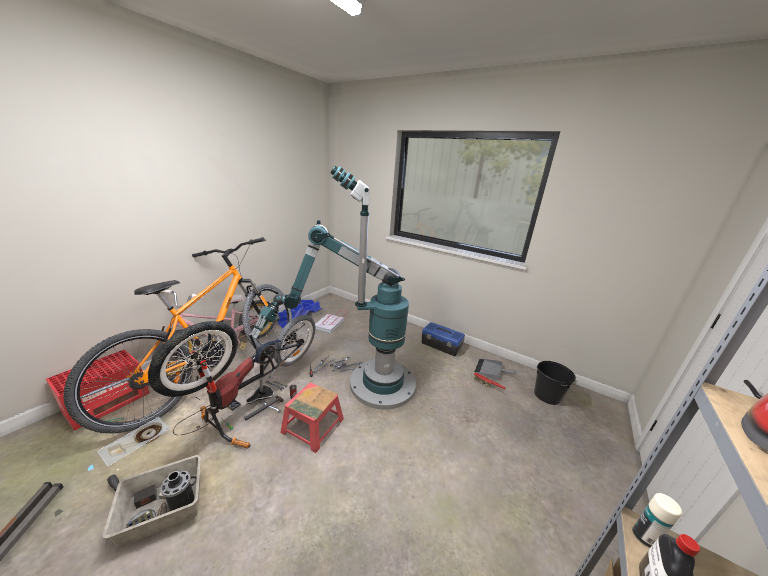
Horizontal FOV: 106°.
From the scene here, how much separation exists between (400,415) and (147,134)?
106.38 inches

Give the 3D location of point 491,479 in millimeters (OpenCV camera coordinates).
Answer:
(660, 1175, 1772)

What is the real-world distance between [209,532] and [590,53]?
11.814ft

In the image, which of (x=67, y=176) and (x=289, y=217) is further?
(x=289, y=217)

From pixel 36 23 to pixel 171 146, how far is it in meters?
0.755

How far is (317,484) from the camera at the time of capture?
1.675m

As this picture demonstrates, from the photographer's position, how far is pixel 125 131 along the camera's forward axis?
1.916 meters

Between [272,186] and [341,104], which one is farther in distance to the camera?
[341,104]

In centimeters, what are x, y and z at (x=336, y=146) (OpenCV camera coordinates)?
(-54.9, -163.6, 333.7)

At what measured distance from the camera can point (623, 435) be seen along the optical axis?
7.044 ft

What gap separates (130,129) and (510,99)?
2.761 m

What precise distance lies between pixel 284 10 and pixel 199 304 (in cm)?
228.6

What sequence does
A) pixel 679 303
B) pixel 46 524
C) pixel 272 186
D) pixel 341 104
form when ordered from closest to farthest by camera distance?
pixel 46 524, pixel 679 303, pixel 272 186, pixel 341 104

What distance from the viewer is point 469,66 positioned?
7.647 feet

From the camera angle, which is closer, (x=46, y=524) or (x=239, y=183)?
(x=46, y=524)

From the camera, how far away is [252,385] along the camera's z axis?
2358 mm

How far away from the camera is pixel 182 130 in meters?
2.174

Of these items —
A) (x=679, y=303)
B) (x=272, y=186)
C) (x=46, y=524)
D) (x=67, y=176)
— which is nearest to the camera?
(x=46, y=524)

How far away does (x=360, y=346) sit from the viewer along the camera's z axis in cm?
296.0

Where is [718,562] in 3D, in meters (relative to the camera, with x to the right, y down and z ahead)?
(1.039, 0.853, 0.897)

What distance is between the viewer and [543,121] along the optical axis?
87.38 inches

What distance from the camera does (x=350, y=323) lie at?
132.57 inches

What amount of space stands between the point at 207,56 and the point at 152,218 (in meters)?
1.291
